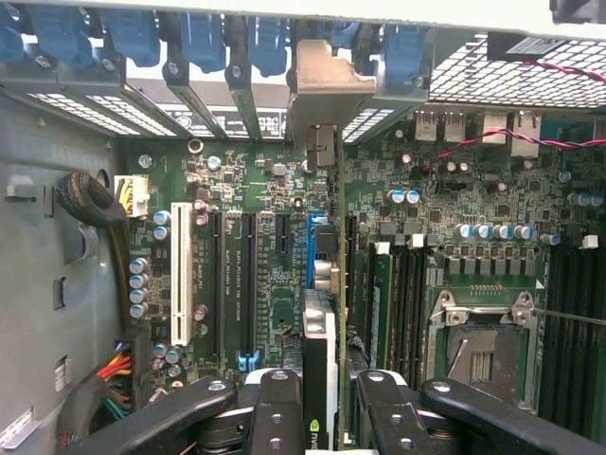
In this image, pixel (377, 352) is behind pixel (341, 47) by roughly 114 mm.
The z-distance from the camera to the green motherboard at pixel (256, 189) is 233 mm.
The distance of the green motherboard at pixel (256, 189) from pixel (134, 311) is about 105 mm.
The actual distance between pixel (341, 47) and pixel (303, 15) is close to 40 mm.
